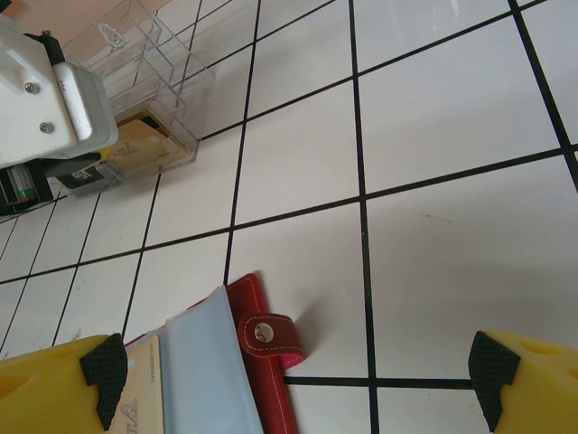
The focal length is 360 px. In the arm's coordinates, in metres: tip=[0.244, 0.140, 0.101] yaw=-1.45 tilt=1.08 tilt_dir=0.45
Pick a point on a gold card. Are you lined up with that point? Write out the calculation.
Gold card: pixel (139, 409)
Going straight down, the gripper lands at: (402, 382)
Gap right in the image ≈ -0.164 m
Gap up in the image ≈ -0.006 m
Image right, in the arm's axes = (cos(yaw), sin(yaw)) = (cos(-1.45), sin(-1.45)) = (0.121, -0.993)
Image up, in the arm's axes = (-sin(yaw), cos(yaw)) = (0.993, 0.121)
Move = gap right · image right + gap up · image up = -0.164 · (0.121, -0.993) + (-0.006) · (0.993, 0.121) = (-0.026, 0.162) m
Target = tip + move = (0.244, 0.140) + (-0.026, 0.162) = (0.218, 0.302) m
Length of the move = √((-0.026)² + 0.162²) = 0.164 m
Lined up (within 0.02 m)? 0.164 ≥ 0.02, so no
